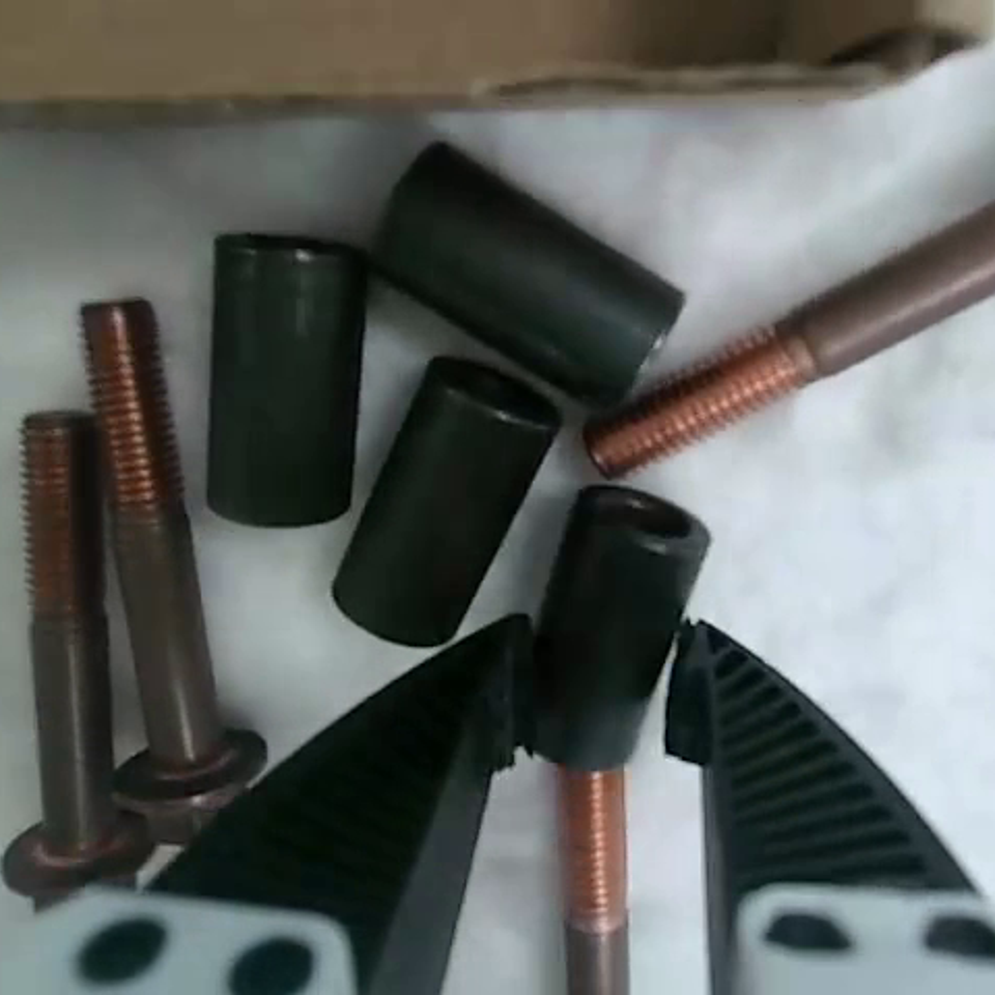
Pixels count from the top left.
need width of the sleeve at pixel (627, 562)
Answer in mm. Digits only. 17
how far away is the cardboard box at pixel (421, 54) from the camera in this shot
Answer in mm. Digits only. 108
Can you estimate how long the sleeve at pixel (627, 562) is? Answer in mm. Digits only. 37
camera to the sleeve at pixel (627, 562) distance pls
Answer in mm. Digits only. 112
